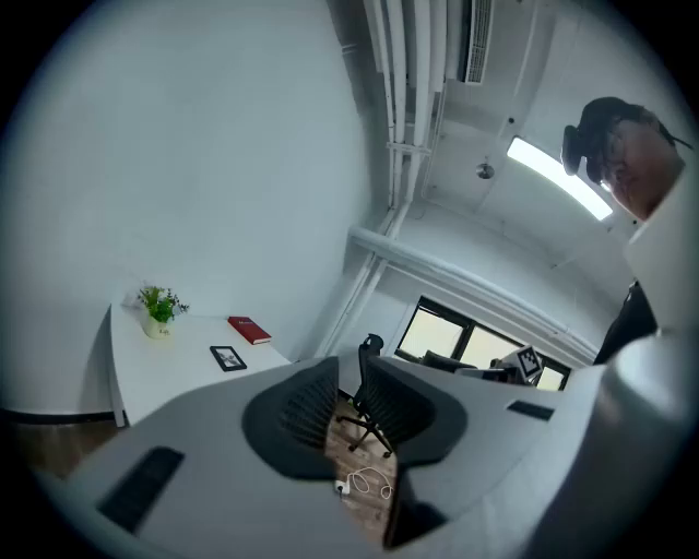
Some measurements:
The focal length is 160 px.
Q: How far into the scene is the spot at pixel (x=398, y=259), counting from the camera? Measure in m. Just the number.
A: 1.97
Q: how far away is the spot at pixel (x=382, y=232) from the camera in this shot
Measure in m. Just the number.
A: 2.14
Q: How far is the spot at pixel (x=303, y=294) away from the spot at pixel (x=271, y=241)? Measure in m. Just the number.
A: 0.76
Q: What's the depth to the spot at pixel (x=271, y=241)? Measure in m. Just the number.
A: 1.01
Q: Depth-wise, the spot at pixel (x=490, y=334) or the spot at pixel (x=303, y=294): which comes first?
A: spot at pixel (x=303, y=294)
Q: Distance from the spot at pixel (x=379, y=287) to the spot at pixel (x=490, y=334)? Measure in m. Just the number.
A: 1.98
